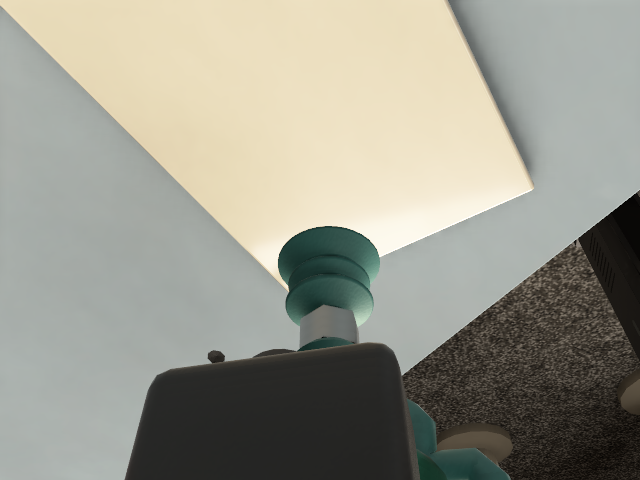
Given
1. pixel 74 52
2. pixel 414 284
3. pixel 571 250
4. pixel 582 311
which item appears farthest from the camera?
pixel 582 311

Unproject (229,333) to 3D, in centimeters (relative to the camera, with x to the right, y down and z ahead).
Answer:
(-4.9, 5.0, 29.8)

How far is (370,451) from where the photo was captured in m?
0.056

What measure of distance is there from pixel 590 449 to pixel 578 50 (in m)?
2.178

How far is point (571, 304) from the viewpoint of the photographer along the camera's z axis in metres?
1.465

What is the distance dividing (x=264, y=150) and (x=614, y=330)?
1.598 m

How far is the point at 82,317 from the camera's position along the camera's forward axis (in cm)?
28.9

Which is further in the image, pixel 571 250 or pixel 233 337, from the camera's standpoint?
pixel 571 250

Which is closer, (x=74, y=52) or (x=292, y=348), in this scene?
(x=74, y=52)

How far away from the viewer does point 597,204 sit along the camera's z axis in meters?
0.238

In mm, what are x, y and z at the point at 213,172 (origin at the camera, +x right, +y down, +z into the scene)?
(-42, -26, 217)

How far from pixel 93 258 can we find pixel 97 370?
0.094 m

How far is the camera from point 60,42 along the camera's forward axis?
0.597 ft

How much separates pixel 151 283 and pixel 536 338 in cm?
148.9

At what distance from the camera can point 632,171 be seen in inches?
8.91

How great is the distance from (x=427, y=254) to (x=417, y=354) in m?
0.078

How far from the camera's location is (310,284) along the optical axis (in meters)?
0.120

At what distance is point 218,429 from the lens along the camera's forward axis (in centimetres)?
6.2

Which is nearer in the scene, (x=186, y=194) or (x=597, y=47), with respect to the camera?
(x=597, y=47)

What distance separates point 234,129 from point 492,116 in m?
0.094

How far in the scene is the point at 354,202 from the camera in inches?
8.94

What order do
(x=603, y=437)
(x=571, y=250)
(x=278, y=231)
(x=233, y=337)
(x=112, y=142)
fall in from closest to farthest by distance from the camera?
1. (x=112, y=142)
2. (x=278, y=231)
3. (x=233, y=337)
4. (x=571, y=250)
5. (x=603, y=437)

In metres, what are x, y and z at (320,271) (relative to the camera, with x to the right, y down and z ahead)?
(0.000, 0.007, 0.123)
